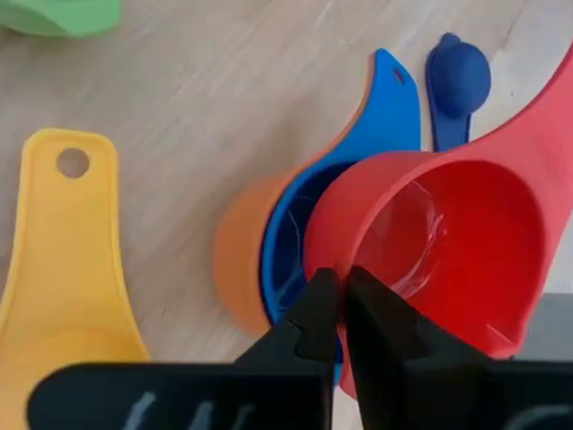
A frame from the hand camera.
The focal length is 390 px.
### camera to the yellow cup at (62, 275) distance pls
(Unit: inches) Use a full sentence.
The yellow cup at (62, 275) has a depth from the camera of 5.4 in.

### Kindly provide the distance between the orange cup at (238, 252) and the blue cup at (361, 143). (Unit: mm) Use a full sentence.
The distance from the orange cup at (238, 252) to the blue cup at (361, 143) is 61 mm.

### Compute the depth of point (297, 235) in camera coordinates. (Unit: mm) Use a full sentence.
The range from the camera to point (297, 235) is 135 mm.

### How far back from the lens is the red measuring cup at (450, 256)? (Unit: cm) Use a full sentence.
The camera is separated from the red measuring cup at (450, 256) by 15.0 cm.

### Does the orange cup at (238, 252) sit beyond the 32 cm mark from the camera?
No

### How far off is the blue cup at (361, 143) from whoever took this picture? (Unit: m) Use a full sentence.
Relative to the camera, the blue cup at (361, 143) sits at a depth of 0.146 m.

